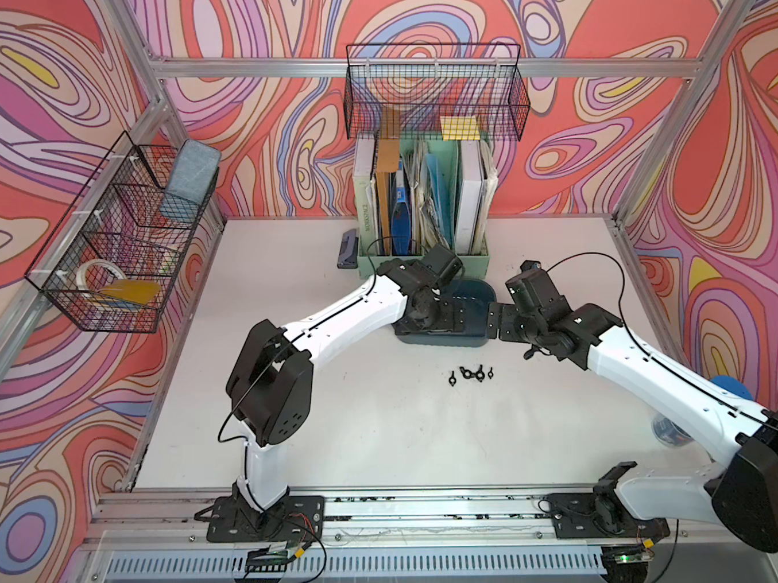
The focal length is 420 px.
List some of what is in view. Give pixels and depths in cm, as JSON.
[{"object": "blue folder", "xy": [401, 217], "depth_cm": 97.8}, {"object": "white binder", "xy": [470, 178], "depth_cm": 93.8}]
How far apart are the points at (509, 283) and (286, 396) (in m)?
0.370
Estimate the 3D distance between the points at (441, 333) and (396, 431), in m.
0.246
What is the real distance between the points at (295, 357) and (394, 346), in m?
0.497
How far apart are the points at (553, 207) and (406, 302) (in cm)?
81.5
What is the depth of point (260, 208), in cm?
123.3
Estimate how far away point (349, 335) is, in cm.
53.6
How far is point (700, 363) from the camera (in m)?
0.954
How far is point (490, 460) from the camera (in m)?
0.825
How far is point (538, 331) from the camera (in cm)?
64.4
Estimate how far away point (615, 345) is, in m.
0.538
